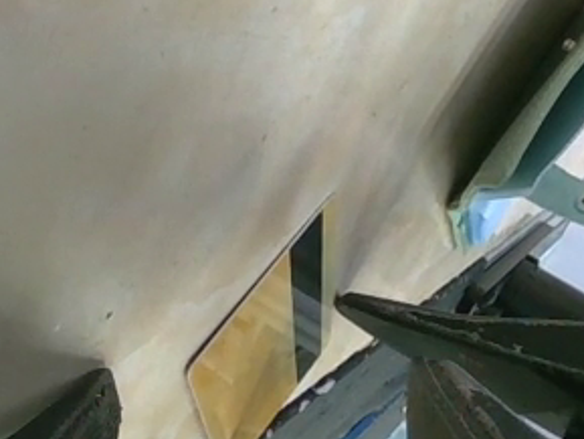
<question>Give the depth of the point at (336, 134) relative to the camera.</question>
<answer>17.9 centimetres</answer>
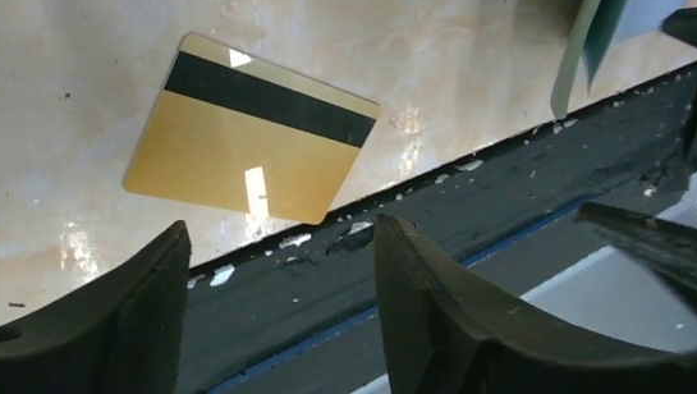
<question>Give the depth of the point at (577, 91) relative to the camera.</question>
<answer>28.2 centimetres</answer>
